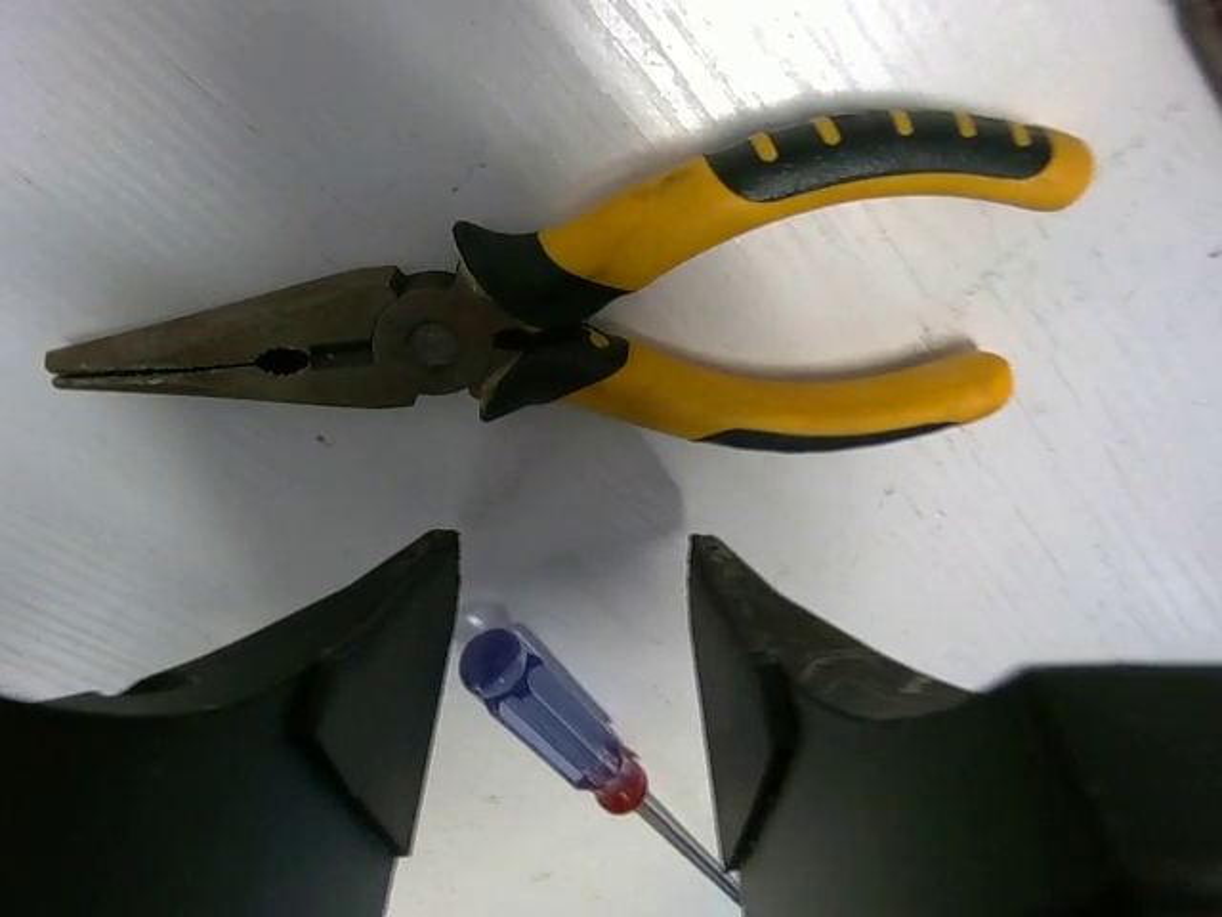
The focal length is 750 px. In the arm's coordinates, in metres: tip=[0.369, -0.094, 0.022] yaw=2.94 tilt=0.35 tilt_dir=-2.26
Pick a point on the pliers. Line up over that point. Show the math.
Pliers: at (493, 329)
Going straight down, the gripper lands at: (564, 525)
Offset right in the picture ≈ -0.011 m
Offset up in the picture ≈ 0.050 m
Picture right, in the arm's axes = (cos(yaw), sin(yaw)) = (cos(2.94), sin(2.94)) = (-0.980, 0.200)
Picture up, in the arm's axes = (-sin(yaw), cos(yaw)) = (-0.200, -0.980)
Move = offset right × picture right + offset up × picture up = -0.011 × (-0.980, 0.200) + 0.050 × (-0.200, -0.980) = (0.001, -0.051) m
New position = tip + move = (0.369, -0.094) + (0.001, -0.051) = (0.370, -0.145) m
Length of the move = √(0.001² + (-0.051)²) = 0.051 m
Lined up to begin with (within 0.02 m)? 0.051 ≥ 0.02, so no
